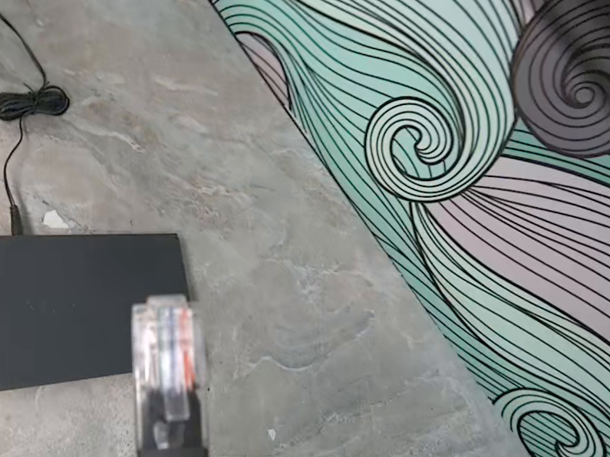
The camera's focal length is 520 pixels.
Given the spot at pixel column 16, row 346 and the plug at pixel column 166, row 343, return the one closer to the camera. the plug at pixel column 166, row 343
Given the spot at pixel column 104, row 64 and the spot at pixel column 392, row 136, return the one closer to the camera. the spot at pixel column 104, row 64
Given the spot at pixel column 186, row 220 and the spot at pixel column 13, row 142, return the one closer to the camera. the spot at pixel column 13, row 142
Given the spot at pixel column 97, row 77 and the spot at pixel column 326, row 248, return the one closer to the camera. the spot at pixel column 97, row 77
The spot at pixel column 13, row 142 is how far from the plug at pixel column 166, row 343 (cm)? 38.6 centimeters
